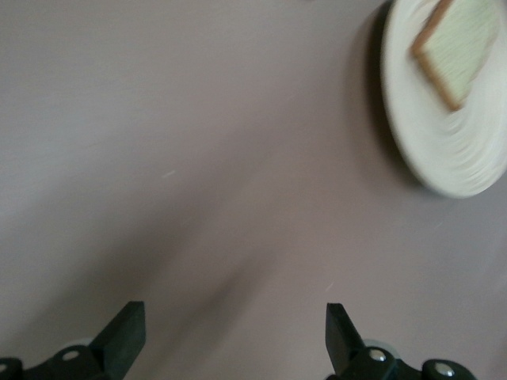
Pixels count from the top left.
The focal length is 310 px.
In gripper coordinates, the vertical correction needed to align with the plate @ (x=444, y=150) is 9.7 cm up.
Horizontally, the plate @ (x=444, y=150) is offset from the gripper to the right.
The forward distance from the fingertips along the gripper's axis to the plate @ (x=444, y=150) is 23.7 cm.
